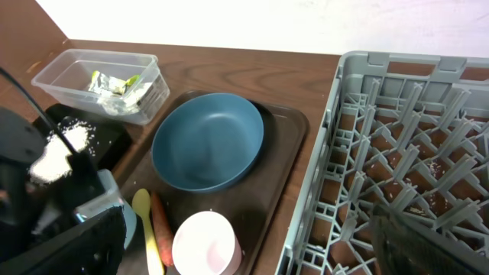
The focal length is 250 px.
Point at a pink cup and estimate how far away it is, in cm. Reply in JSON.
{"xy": [206, 249], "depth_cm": 28.4}
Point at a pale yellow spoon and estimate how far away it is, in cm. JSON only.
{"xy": [141, 201], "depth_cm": 43.0}
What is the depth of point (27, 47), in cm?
82.9
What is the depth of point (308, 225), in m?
0.315
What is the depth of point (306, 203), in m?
0.281
